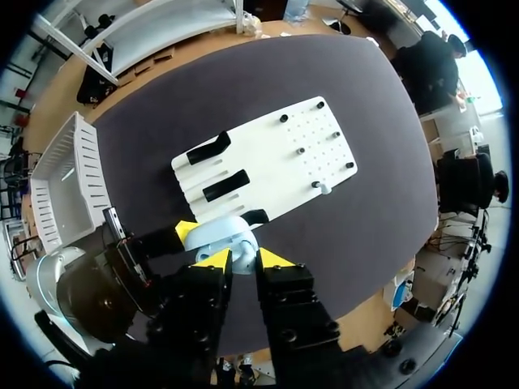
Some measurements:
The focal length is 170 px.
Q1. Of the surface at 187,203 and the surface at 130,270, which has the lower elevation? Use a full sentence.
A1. The one that's lower is the surface at 187,203.

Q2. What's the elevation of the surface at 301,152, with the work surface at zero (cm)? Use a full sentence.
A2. Relative to the work surface, the height of the surface at 301,152 is 1.5 centimeters.

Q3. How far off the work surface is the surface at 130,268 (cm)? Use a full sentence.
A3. Relative to the work surface, the height of the surface at 130,268 is 15.6 centimeters.

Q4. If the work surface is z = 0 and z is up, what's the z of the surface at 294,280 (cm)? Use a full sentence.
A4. Relative to the work surface, the height of the surface at 294,280 is 20.1 centimeters.

